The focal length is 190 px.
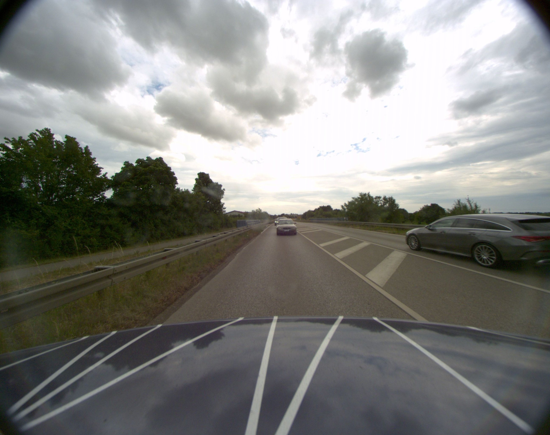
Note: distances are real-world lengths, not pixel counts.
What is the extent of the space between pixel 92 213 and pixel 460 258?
2042 centimetres

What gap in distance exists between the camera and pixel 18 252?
953 centimetres

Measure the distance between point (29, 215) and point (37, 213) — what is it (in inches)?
41.8

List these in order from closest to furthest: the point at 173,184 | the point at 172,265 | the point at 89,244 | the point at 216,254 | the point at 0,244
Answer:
1. the point at 172,265
2. the point at 216,254
3. the point at 0,244
4. the point at 89,244
5. the point at 173,184

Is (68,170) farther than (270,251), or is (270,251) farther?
(68,170)

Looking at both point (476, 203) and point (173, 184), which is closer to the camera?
point (476, 203)

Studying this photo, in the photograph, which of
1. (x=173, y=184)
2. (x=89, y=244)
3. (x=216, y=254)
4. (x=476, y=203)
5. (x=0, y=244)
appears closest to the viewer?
(x=216, y=254)

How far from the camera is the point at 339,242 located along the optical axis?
1187 cm

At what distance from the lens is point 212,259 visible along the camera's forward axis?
7.24 meters

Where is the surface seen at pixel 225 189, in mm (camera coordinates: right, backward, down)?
(-6548, -24948, -3813)

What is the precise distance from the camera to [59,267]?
914 centimetres

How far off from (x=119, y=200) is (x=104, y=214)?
5.67ft

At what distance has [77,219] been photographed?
12.4 m

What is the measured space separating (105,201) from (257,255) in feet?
45.7

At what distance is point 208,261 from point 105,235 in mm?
11161

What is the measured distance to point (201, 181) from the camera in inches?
922

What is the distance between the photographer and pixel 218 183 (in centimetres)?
2419

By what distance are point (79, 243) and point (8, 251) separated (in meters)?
2.56

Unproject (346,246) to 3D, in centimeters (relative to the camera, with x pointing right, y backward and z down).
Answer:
(373, -1018, 143)

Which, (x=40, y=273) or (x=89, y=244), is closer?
(x=40, y=273)

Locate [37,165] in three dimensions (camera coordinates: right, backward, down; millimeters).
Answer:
(-13942, -11266, -3137)

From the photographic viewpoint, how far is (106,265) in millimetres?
9010

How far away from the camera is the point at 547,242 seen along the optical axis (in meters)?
3.99
